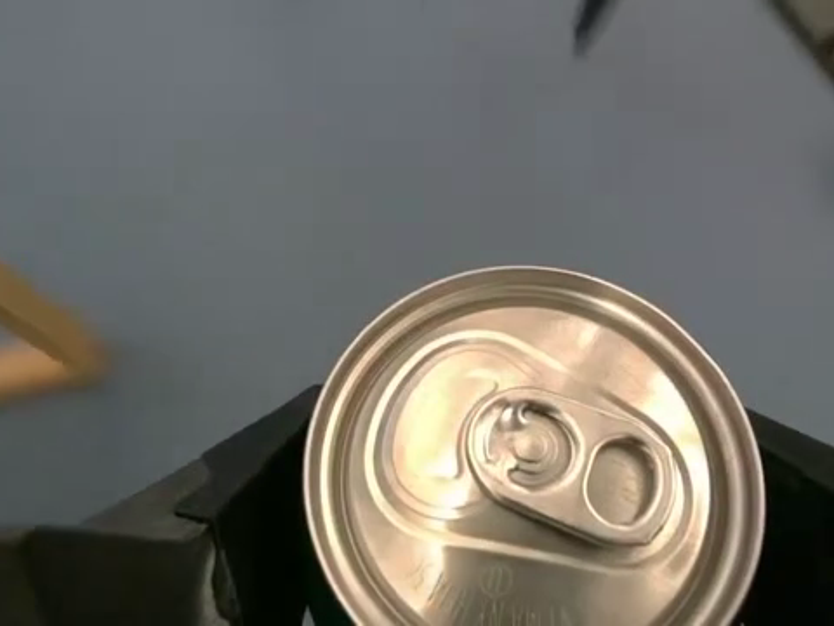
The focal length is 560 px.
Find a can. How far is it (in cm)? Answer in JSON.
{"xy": [534, 486], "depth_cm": 7.5}
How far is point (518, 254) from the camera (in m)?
0.304
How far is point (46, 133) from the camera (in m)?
0.336
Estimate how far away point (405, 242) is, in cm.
30.6
